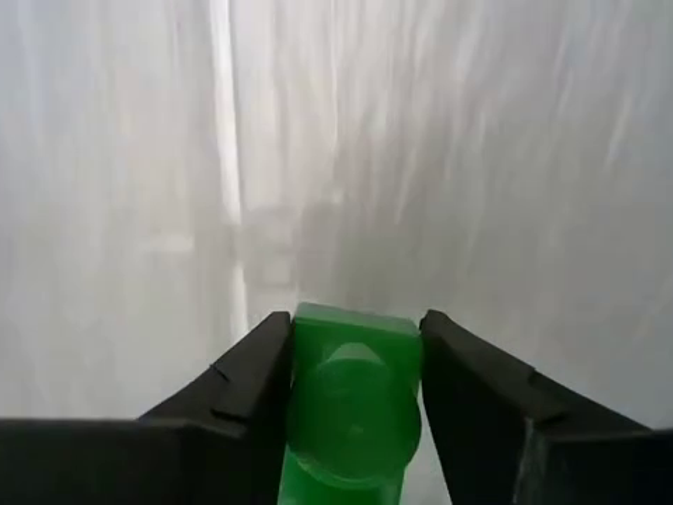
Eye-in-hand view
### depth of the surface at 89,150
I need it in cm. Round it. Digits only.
16

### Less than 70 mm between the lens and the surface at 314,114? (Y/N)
N.

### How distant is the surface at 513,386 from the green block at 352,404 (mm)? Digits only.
30

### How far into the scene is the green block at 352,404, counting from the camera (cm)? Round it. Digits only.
9

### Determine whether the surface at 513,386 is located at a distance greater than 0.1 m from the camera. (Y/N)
N.

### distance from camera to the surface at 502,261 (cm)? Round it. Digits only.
16

